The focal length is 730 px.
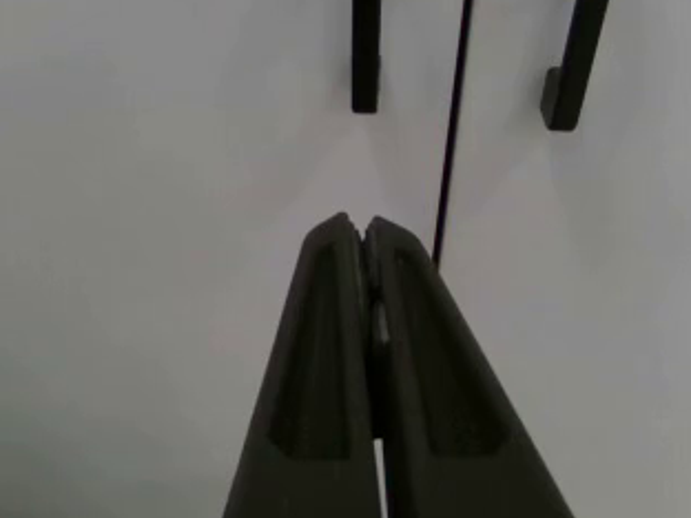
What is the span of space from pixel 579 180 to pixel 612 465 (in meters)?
0.23

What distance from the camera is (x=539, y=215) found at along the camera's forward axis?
35.1 centimetres

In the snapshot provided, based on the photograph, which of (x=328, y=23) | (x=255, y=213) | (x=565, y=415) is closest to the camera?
(x=328, y=23)

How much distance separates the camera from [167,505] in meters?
0.53

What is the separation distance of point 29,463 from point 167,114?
1.051 feet

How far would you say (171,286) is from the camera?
38.8 centimetres

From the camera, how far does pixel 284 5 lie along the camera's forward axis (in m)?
0.29

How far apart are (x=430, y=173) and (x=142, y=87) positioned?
136mm

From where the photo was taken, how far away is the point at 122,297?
0.40 metres

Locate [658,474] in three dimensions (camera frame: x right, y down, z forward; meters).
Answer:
(0.203, 0.141, 0.475)

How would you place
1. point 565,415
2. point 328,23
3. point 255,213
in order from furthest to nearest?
point 565,415, point 255,213, point 328,23

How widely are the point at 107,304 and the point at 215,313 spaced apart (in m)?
0.06

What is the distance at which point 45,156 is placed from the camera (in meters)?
0.34

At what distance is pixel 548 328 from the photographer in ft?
1.30

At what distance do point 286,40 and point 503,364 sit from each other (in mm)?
224

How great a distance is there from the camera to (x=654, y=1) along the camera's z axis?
0.28m

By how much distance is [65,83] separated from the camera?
0.31m

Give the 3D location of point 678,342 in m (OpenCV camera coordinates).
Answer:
(0.181, 0.046, 0.400)

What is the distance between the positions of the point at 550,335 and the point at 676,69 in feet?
0.52

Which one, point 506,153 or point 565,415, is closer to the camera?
point 506,153

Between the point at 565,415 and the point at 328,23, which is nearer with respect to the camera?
the point at 328,23

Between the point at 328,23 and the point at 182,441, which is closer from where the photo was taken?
the point at 328,23

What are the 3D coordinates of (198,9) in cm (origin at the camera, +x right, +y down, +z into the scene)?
(-6.1, -10.2, 29.1)
